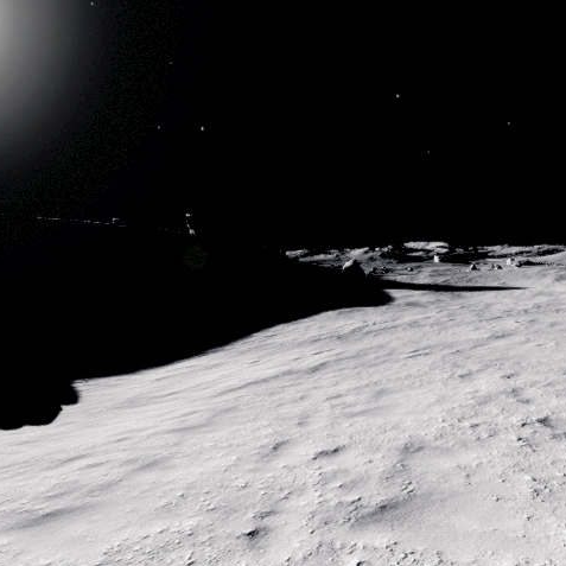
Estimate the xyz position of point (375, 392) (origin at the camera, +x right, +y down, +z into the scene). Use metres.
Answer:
(2.35, 2.88, 9.53)

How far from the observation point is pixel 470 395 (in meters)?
7.82

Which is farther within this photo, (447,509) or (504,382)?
(504,382)

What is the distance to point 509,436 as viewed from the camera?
17.5 feet

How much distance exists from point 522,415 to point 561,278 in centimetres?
4918

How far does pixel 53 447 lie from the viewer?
27.2 ft

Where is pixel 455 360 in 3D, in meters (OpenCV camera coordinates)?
(5.46, 2.58, 12.10)

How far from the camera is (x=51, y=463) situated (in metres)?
6.83

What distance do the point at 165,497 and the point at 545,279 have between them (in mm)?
53951

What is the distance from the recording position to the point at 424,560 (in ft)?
9.49

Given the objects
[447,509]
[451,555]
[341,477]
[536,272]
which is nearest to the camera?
[451,555]

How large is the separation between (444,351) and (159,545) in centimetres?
1242

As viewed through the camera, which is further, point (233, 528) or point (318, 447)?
point (318, 447)

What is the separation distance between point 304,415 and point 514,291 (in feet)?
139

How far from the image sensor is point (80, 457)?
7.01 m

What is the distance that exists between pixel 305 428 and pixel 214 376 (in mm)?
10707

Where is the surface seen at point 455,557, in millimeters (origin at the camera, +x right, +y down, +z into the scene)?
(1391, 2241, 2897)

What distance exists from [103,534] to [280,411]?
18.5 ft

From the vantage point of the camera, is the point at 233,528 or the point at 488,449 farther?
the point at 488,449

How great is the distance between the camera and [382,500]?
12.9 ft

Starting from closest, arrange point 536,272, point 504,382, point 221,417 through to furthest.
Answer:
point 504,382
point 221,417
point 536,272

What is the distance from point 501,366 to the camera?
10.3 metres

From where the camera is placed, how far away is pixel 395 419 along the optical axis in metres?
6.91
